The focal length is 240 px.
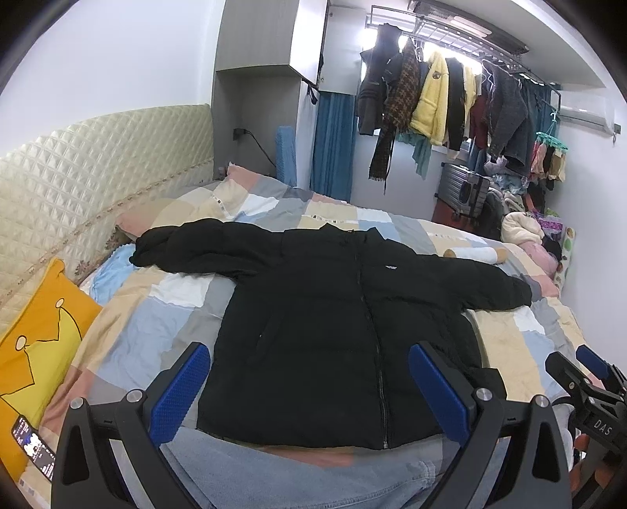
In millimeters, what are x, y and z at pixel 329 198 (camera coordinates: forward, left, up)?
(1222, -103, 394)

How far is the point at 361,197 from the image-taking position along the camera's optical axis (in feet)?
8.359

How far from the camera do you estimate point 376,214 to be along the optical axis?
1118 millimetres

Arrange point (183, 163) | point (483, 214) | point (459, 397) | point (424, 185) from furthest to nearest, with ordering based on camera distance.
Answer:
1. point (424, 185)
2. point (483, 214)
3. point (183, 163)
4. point (459, 397)

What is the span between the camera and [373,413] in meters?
0.310

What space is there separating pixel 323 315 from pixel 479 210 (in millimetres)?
2095

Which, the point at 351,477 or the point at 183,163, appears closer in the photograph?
the point at 351,477

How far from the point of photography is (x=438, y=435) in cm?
30.9

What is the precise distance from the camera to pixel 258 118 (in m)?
1.438

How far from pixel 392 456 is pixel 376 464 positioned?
0.029m

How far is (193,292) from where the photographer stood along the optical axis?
55.5cm

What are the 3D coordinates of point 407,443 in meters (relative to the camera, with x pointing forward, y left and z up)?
(0.305, -0.164, -0.286)

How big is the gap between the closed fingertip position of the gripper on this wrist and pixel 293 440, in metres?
0.258

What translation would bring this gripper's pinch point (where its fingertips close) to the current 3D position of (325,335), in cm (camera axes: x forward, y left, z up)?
(30.6, -2.9, -8.1)

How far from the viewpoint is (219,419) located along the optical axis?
0.293 meters

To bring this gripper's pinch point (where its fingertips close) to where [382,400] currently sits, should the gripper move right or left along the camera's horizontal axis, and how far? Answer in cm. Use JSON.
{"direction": "right", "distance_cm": 11.4}

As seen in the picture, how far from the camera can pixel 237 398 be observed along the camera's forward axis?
0.320 metres

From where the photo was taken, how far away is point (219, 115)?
1199 millimetres

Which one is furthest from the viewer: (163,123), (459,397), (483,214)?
(483,214)

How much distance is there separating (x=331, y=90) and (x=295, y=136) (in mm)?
885

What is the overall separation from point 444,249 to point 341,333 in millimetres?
713

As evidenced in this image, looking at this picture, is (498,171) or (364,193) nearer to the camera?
(498,171)

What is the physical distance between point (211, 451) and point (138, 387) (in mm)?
202

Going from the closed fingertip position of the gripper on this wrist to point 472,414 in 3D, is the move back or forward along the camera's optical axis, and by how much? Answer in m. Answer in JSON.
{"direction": "back", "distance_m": 0.075}

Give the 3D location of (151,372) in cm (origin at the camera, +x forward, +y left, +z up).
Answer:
(36.5, 30.6, -19.2)

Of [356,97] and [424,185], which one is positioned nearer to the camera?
[356,97]

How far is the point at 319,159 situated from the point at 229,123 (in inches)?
43.45
